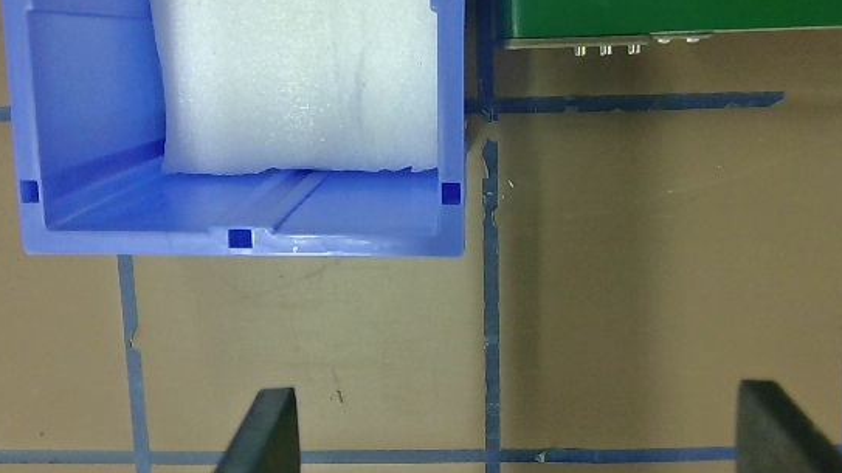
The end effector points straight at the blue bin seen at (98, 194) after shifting 197 mm left and 8 mm up.
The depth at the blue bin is 367 mm.
